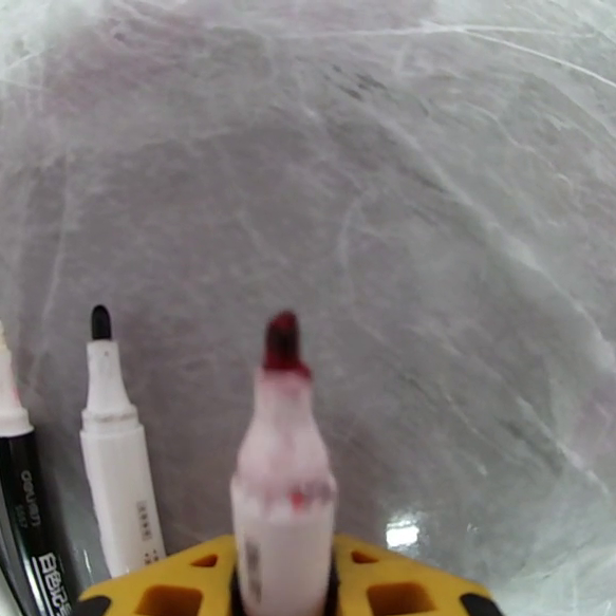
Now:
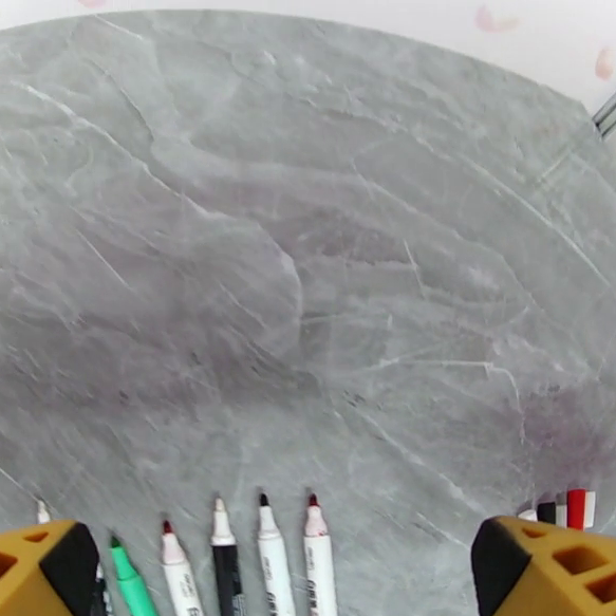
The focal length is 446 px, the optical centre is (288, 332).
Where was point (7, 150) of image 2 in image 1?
out of view
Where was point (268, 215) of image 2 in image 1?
out of view
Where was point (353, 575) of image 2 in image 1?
hidden
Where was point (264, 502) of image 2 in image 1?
[103, 331]
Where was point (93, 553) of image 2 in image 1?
on the gripper
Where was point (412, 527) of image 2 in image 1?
[501, 434]
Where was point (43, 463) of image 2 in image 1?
out of view
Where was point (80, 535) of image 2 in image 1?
on the gripper
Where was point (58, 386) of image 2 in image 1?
out of view
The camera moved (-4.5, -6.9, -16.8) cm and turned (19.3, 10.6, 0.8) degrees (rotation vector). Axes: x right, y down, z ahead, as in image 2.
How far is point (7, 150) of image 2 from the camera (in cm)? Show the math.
Match in image 1: out of view, so can't triangulate
Estimated depth: about 28.4 cm
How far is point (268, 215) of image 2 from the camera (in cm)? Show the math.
Match in image 1: out of view, so can't triangulate
Estimated depth: about 31.2 cm
